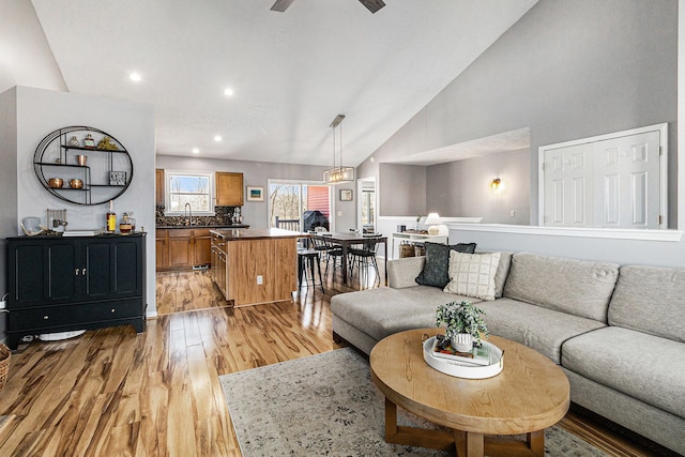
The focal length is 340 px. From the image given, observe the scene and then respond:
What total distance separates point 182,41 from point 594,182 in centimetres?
521

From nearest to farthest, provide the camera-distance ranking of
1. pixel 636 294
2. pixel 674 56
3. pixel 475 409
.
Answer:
pixel 475 409, pixel 636 294, pixel 674 56

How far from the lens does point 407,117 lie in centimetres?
687

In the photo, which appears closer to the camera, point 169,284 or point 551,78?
point 551,78

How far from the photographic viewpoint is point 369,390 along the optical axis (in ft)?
7.48

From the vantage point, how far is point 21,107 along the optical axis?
3.32 metres

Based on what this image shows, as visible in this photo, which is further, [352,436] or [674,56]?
[674,56]

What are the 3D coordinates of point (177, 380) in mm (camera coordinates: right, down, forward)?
(-1194, 1098, 2445)

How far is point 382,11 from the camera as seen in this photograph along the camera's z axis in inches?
159

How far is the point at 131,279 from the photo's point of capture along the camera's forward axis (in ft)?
11.2

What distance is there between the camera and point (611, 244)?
2.64 meters

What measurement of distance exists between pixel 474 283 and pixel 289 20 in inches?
139

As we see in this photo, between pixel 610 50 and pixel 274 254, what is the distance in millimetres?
4684

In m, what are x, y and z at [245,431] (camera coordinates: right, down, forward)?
(-0.53, 1.11, 1.85)

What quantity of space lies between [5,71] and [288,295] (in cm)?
367

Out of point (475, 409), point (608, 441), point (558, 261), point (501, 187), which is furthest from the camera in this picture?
point (501, 187)

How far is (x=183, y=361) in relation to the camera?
2.77m

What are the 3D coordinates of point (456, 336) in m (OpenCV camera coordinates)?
(0.58, 0.55, 1.71)

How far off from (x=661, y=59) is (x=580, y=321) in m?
3.11

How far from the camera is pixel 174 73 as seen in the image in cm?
452

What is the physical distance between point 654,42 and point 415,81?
2.96m

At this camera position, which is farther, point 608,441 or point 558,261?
point 558,261

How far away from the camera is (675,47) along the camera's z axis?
11.0 feet
